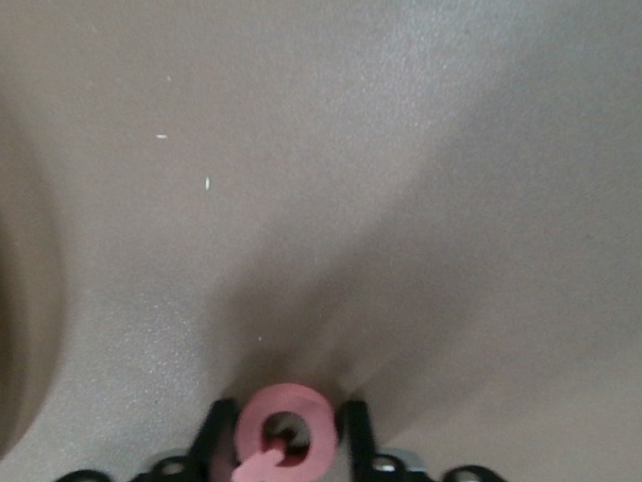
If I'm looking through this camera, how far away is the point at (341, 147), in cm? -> I'd estimate 14.9 cm.
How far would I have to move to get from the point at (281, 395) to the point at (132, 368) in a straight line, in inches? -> Around 2.1 in.
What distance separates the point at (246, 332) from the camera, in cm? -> It's roughly 15.6 cm from the lens.
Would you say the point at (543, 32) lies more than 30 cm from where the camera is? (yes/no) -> no
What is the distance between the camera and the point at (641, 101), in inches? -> Around 5.6 in.
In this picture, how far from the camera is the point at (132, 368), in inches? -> 6.3 in from the camera.
